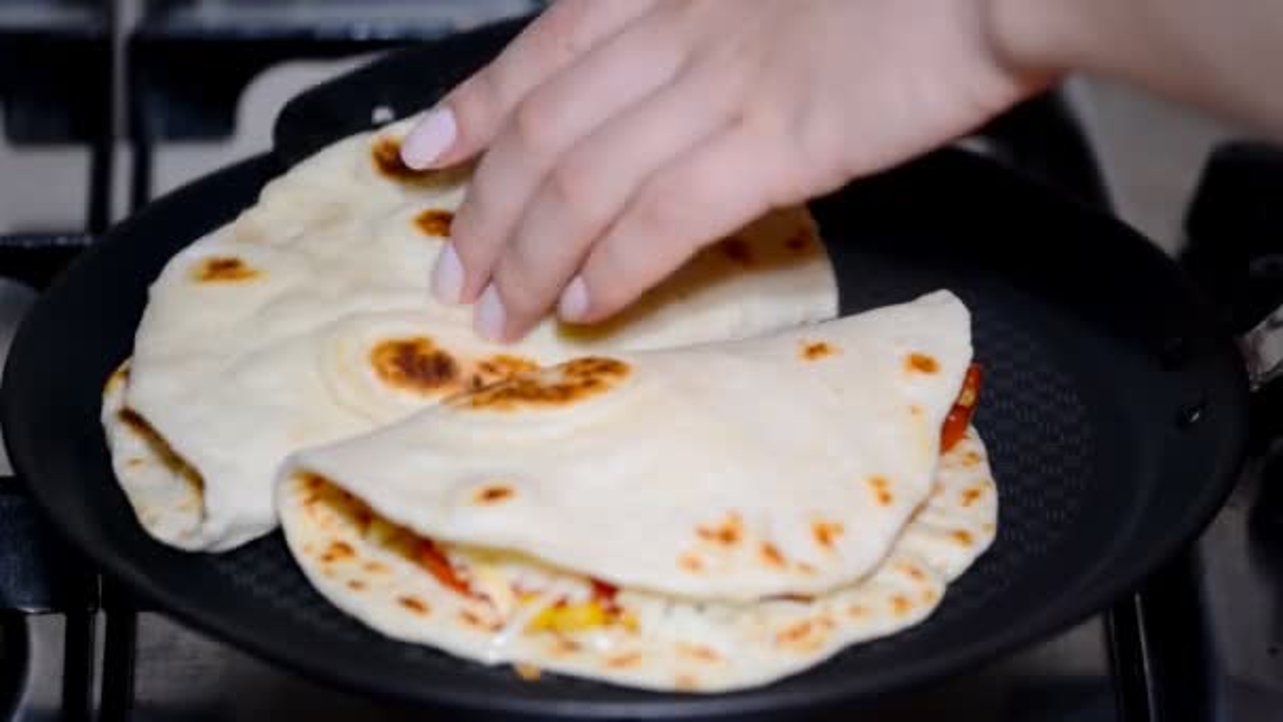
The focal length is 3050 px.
Q1. Check the length of the folded tortilla at <370, 332>.
A: 36 centimeters B: 16 centimeters C: 24 centimeters D: 53 centimeters
A1. B

Q2. how far away is the pan handle at <1265, 349> from the camera in this shot
A: 41 centimeters B: 196 centimeters C: 117 centimeters D: 69 centimeters
A2. D

Q3. Quick one: depth of the folded tortilla at <370, 332>?
A: 67 centimeters B: 139 centimeters
A3. A

